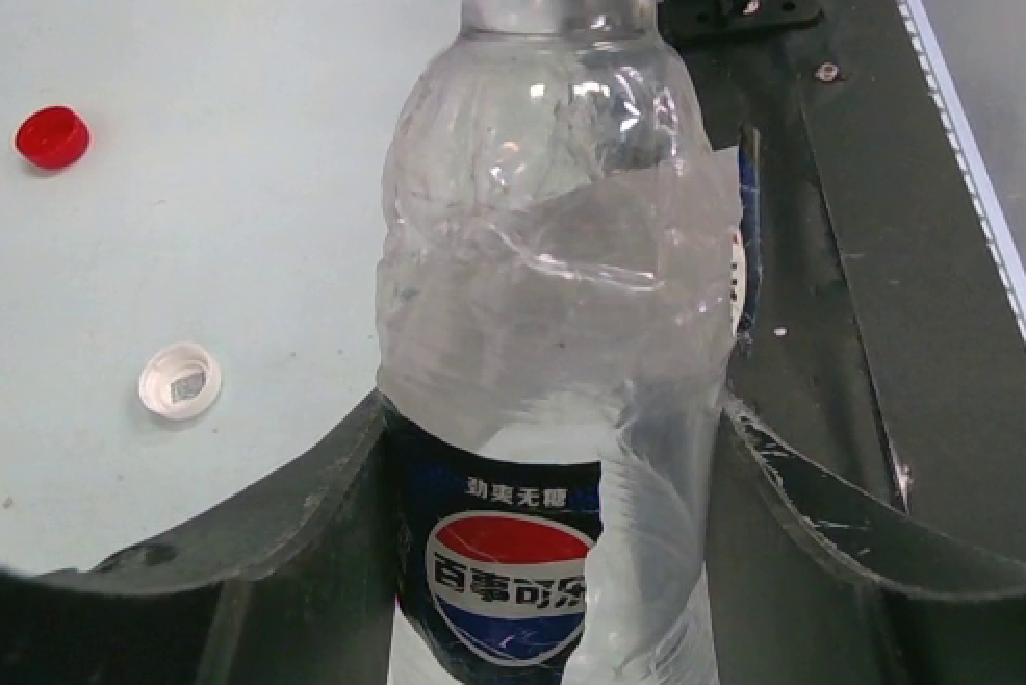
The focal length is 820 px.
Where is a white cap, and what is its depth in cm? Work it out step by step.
Position in the image: (180, 382)
Edge pixels: (153, 410), (209, 354)
Apparent span = sqrt((209 - 153)^2 + (410 - 354)^2) = 79 px
Physical span: about 3.1 cm
Distance from the camera = focal length * physical span / apparent span = 820 * 3.1 / 79 = 32.2 cm
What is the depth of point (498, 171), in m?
0.100
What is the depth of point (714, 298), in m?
0.108
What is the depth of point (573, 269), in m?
0.100
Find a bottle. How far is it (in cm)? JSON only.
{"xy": [554, 309], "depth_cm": 10.1}
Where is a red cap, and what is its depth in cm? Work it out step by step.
Position in the image: (50, 138)
Edge pixels: (30, 161), (77, 114)
Apparent span = sqrt((77 - 30)^2 + (161 - 114)^2) = 66 px
Physical span: about 3.2 cm
Distance from the camera = focal length * physical span / apparent span = 820 * 3.2 / 66 = 39.8 cm
